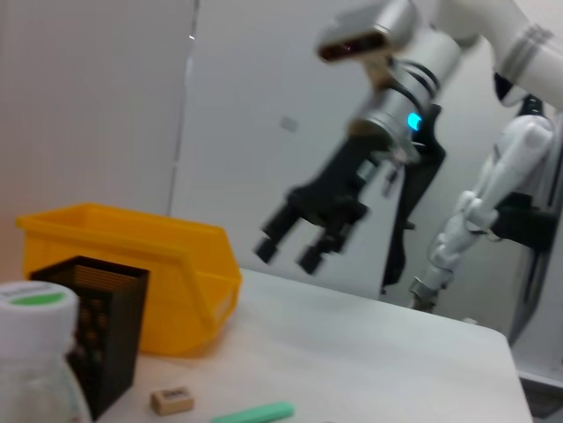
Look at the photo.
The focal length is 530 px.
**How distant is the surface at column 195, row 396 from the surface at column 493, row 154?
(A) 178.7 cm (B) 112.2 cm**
A

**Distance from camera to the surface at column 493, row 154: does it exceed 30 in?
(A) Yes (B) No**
A

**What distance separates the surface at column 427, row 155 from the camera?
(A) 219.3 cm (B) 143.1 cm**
A

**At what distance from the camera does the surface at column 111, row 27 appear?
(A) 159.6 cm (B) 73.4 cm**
B

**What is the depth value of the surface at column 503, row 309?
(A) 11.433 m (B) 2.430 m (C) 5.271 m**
B

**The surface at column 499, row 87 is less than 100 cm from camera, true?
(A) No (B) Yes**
A

